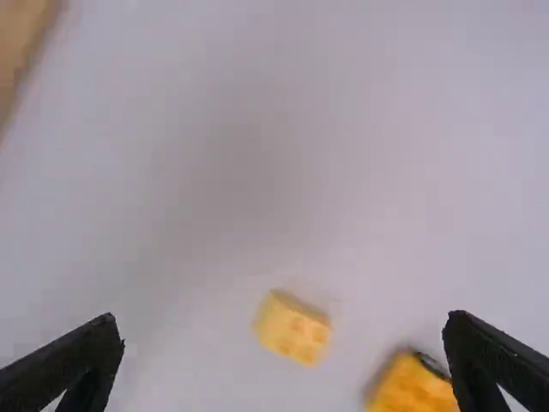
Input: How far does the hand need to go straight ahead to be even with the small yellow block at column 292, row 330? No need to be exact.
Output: 0.10 m
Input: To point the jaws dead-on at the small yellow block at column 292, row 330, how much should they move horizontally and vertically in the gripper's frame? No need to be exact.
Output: 0.01 m to the right, then 0.10 m down
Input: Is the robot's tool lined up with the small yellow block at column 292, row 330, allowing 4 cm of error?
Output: No
